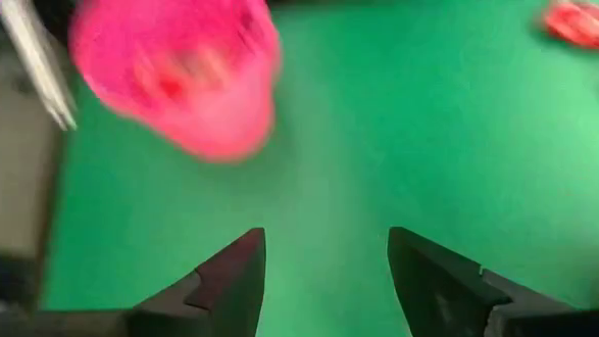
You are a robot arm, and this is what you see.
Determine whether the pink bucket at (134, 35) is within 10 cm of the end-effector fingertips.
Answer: No
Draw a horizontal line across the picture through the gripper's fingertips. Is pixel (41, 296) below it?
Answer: Yes
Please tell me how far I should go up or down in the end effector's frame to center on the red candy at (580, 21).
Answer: Up by 9.4 cm
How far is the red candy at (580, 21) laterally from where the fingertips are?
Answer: Right by 27.4 cm
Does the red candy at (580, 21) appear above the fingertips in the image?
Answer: Yes
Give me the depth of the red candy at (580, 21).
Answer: Approximately 33.7 cm
